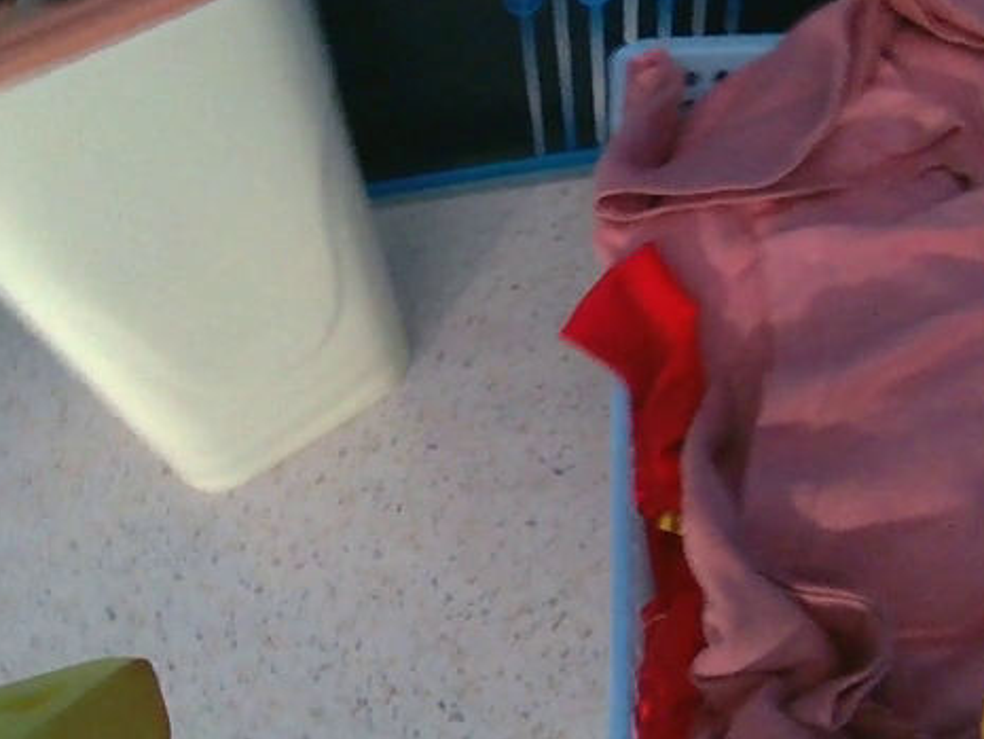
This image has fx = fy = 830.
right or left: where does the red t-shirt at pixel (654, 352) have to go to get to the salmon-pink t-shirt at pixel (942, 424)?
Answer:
right
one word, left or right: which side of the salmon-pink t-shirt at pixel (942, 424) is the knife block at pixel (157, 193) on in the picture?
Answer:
left
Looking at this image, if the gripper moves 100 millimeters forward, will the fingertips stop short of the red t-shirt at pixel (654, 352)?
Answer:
Yep.
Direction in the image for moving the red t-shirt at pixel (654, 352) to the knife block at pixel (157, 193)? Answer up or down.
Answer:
up
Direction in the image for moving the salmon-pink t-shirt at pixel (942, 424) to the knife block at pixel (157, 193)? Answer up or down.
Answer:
up
